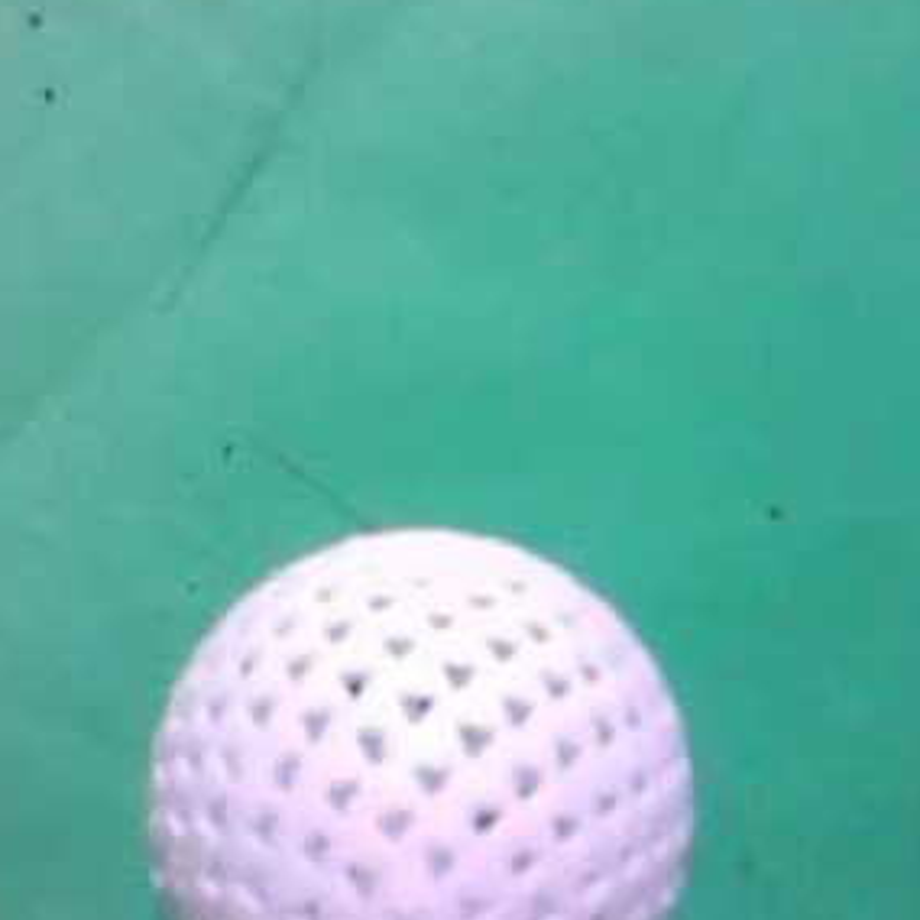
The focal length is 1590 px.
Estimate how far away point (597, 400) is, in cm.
14.6
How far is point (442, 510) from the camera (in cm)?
14.4
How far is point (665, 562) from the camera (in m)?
0.145
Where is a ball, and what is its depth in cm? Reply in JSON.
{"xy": [425, 805], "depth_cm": 10.0}
